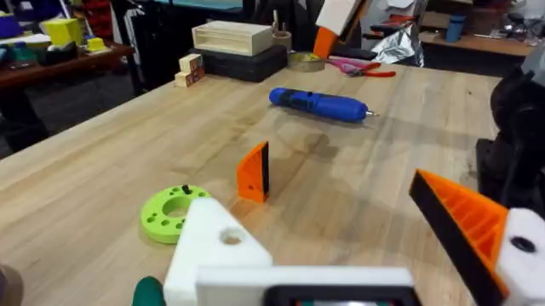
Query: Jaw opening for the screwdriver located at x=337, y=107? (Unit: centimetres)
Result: 4.1 cm
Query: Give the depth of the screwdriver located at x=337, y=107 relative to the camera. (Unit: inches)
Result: 23.2 in
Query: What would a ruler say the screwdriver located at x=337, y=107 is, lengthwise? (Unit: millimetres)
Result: 218 mm
